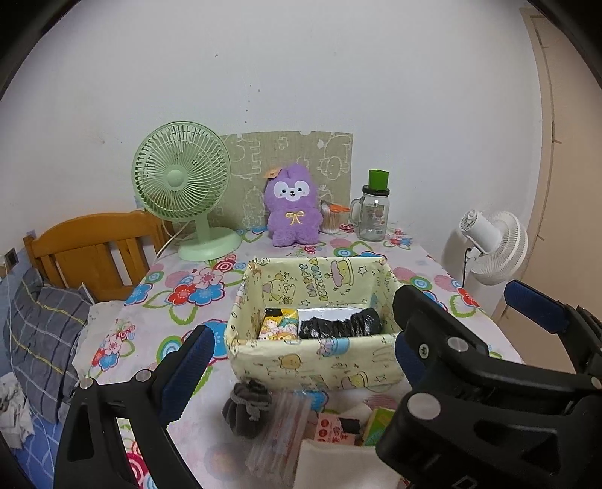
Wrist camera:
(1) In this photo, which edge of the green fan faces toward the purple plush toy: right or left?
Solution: Right
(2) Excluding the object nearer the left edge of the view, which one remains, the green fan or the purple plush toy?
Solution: The purple plush toy
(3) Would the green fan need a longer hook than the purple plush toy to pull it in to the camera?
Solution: No
